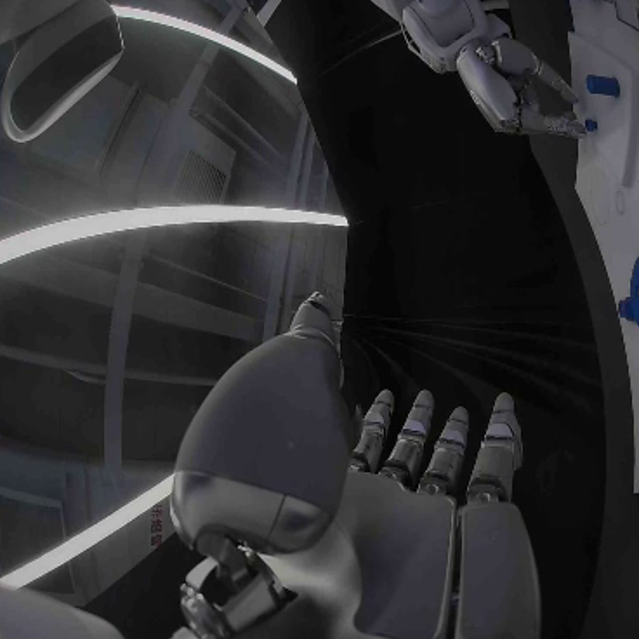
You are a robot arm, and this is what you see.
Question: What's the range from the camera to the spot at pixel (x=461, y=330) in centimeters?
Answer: 110.3 centimeters.

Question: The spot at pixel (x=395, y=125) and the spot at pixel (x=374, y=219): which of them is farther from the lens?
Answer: The spot at pixel (x=374, y=219).

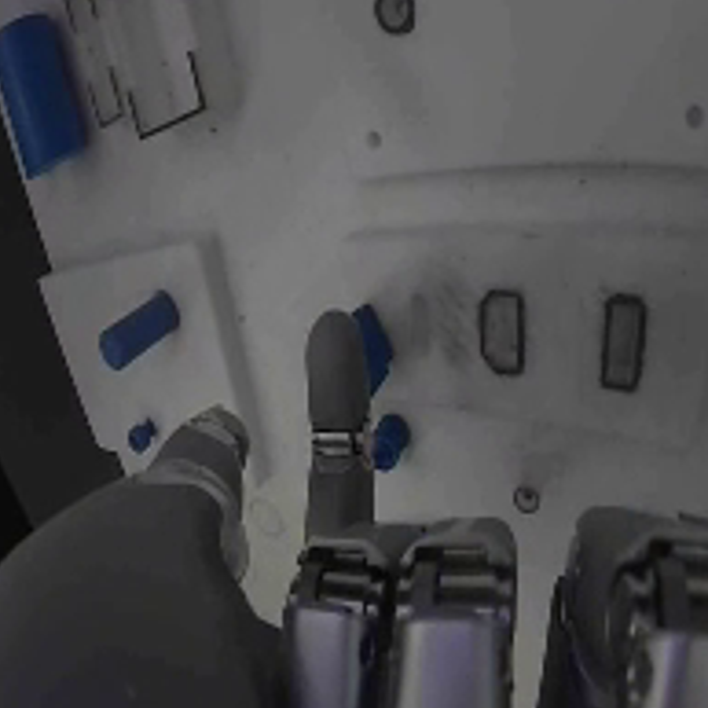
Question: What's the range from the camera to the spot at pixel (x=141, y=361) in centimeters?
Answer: 24.7 centimeters.

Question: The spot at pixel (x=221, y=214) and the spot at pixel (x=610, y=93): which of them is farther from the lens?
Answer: The spot at pixel (x=221, y=214).

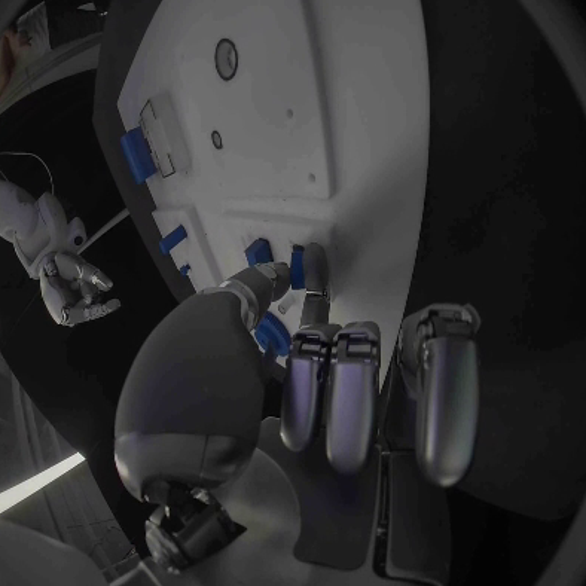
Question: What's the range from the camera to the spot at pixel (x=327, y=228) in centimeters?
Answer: 12.4 centimeters.

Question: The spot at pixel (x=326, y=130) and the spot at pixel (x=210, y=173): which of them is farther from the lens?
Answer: The spot at pixel (x=210, y=173).

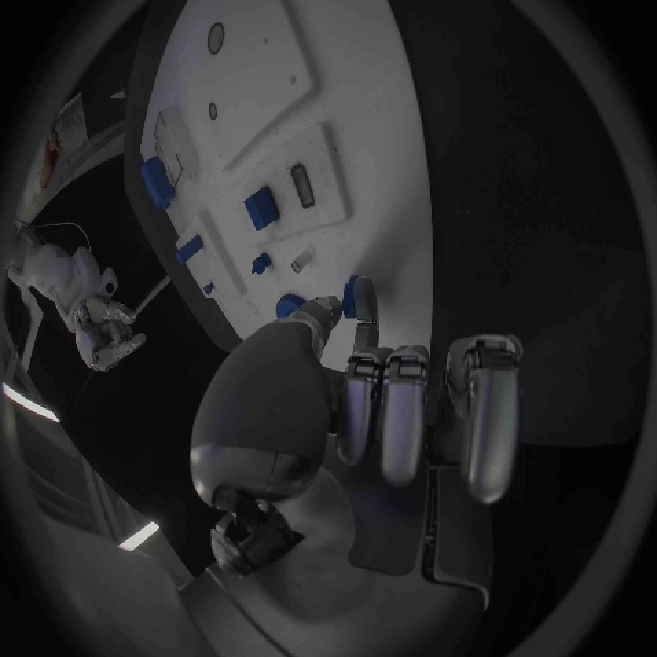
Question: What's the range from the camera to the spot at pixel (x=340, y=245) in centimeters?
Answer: 13.7 centimeters.

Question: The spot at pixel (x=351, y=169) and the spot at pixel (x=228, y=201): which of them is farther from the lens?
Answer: The spot at pixel (x=228, y=201).

